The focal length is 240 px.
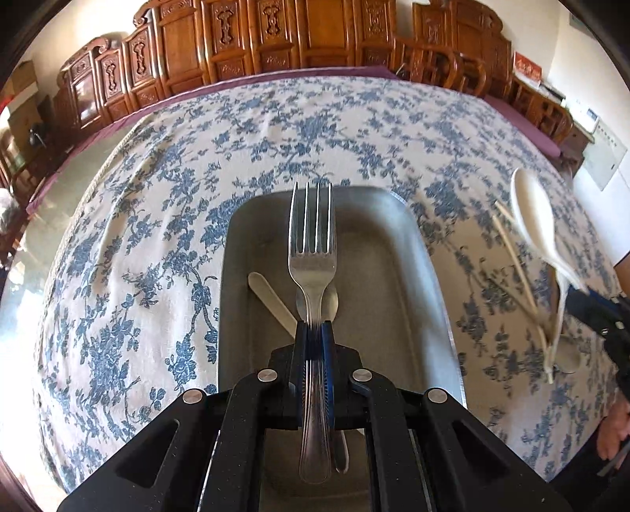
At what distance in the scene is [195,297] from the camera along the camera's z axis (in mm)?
183

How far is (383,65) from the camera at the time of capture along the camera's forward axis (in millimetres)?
847

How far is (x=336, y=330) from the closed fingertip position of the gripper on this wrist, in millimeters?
42

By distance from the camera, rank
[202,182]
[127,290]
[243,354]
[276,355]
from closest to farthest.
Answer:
1. [276,355]
2. [243,354]
3. [127,290]
4. [202,182]

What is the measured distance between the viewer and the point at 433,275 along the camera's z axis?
129 mm

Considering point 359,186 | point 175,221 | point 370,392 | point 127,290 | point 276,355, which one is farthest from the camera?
point 175,221

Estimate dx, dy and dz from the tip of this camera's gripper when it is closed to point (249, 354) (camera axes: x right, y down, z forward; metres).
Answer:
(-0.045, 0.025, 0.024)

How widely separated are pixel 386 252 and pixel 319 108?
0.303m

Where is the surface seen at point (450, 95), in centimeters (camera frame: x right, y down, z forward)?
(36.0, -45.8, 44.5)

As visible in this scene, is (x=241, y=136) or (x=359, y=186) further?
(x=241, y=136)

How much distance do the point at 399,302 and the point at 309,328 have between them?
8.8 centimetres

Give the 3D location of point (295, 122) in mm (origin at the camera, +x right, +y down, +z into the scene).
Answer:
(-30, -223, 323)

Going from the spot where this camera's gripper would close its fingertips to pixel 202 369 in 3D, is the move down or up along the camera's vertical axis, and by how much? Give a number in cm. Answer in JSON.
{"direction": "down", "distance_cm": 4.0}

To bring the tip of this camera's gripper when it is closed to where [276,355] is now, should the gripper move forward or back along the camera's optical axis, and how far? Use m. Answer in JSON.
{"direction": "back", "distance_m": 0.034}

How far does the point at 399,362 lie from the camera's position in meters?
0.155

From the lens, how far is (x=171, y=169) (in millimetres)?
277

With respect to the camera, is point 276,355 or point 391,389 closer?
point 391,389

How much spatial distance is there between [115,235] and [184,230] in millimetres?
113

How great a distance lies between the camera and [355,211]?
0.595 ft

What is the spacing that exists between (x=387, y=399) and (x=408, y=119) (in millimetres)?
421

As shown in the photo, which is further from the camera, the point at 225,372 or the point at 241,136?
the point at 241,136

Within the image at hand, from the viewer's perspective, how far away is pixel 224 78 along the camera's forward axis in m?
0.852

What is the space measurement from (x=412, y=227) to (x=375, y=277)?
53mm

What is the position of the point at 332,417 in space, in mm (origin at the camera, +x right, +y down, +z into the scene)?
(6, 48, 67)

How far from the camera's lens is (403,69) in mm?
758

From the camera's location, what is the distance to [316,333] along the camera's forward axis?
0.119 metres

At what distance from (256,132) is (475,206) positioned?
312 mm
